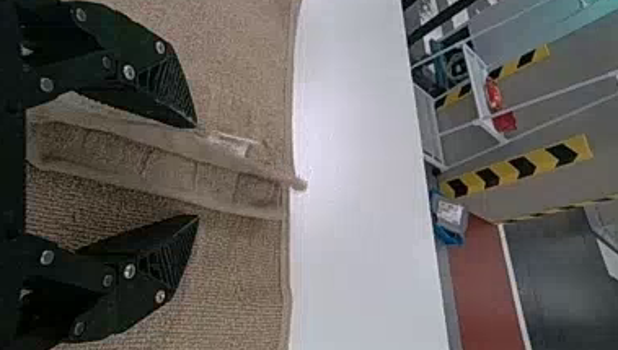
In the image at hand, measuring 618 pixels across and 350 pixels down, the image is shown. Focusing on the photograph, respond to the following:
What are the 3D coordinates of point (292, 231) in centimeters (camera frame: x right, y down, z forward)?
(-1.2, 4.2, 26.1)

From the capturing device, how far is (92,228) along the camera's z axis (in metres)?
0.185

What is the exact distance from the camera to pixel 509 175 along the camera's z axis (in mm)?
1910

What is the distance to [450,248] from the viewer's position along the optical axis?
2054mm

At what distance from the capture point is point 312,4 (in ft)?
1.256

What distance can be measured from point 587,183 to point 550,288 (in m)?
1.549

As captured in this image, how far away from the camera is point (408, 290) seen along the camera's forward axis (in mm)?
327

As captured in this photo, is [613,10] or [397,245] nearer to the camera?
[397,245]

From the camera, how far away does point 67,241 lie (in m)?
0.175

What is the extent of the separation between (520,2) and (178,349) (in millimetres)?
2706

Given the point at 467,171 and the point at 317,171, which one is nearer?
the point at 317,171

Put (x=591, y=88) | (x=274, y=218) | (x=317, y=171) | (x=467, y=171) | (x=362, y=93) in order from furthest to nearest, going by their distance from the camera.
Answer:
(x=467, y=171)
(x=591, y=88)
(x=362, y=93)
(x=317, y=171)
(x=274, y=218)

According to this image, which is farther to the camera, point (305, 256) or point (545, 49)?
point (545, 49)

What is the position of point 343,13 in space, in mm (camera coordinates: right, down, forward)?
(42, -195, 421)

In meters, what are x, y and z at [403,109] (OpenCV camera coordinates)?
(0.119, -0.082, 0.440)

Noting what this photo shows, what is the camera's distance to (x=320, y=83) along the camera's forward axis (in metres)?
0.346

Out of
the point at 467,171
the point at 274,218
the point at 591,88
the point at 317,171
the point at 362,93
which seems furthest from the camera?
the point at 467,171

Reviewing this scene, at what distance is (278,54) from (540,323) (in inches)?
125.05

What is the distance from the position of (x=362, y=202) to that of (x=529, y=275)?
3.117 m

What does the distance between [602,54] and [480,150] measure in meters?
0.742

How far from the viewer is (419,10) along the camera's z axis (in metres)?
3.074

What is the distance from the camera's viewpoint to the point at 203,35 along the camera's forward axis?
0.860ft

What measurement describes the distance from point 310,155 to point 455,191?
2.056 m
